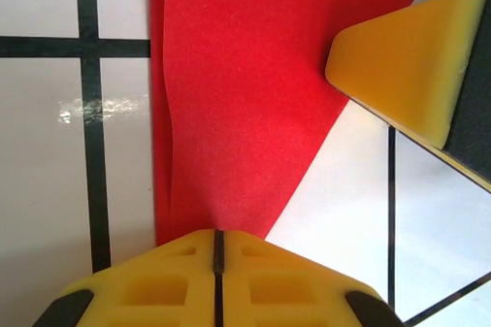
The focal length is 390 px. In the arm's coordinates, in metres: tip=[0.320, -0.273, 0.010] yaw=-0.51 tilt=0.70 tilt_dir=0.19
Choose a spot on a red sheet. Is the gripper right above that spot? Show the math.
Red sheet: at (255, 109)
Going straight down, the gripper lands at: (213, 244)
Gap right in the picture ≈ 0.012 m
Gap up in the picture ≈ 0.033 m
Picture right, in the arm's axes = (cos(yaw), sin(yaw)) = (cos(-0.51), sin(-0.51)) = (0.873, -0.488)
Picture up, in the arm's axes = (-sin(yaw), cos(yaw)) = (0.488, 0.873)
Move = gap right × picture right + gap up × picture up = 0.012 × (0.873, -0.488) + 0.033 × (0.488, 0.873) = (0.027, 0.023) m
New position = tip + move = (0.320, -0.273) + (0.027, 0.023) = (0.347, -0.250) m
Length of the move = √(0.027² + 0.023²) = 0.035 m
Lined up (within 0.02 m)? 0.035 ≥ 0.02, so no
